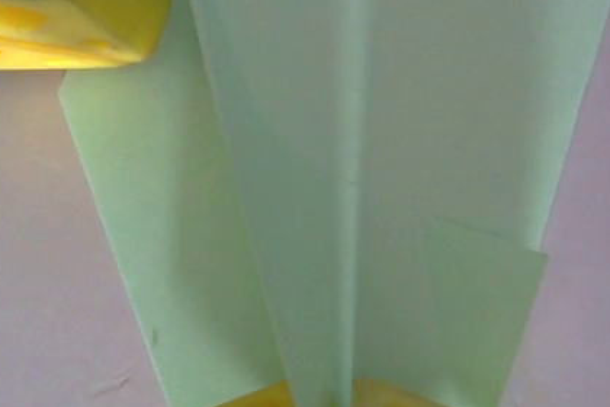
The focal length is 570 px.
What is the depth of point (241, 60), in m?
0.114
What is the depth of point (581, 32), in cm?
11.3
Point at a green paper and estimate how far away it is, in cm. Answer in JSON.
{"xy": [144, 125], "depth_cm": 11.1}
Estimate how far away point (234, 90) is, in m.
0.112
